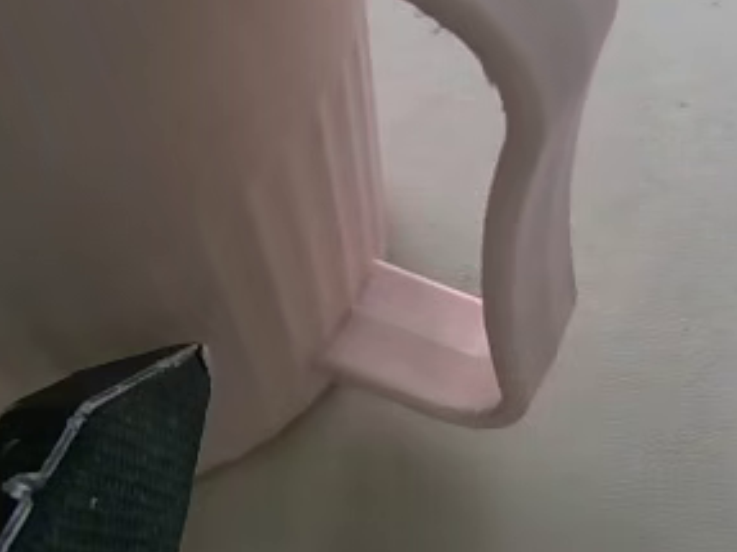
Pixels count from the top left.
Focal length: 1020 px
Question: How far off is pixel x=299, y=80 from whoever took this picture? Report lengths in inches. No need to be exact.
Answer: It's about 4in away.

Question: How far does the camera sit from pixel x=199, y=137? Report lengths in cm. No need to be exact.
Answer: About 9cm from the camera.

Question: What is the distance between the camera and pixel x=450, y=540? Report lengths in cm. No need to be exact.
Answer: The depth is 12cm.

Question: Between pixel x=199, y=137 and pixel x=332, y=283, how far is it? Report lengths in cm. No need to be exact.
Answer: About 3cm, straight-line.

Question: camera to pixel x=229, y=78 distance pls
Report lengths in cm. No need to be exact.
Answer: Estimated at 9cm.

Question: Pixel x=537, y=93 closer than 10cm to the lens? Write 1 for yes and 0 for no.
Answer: 1

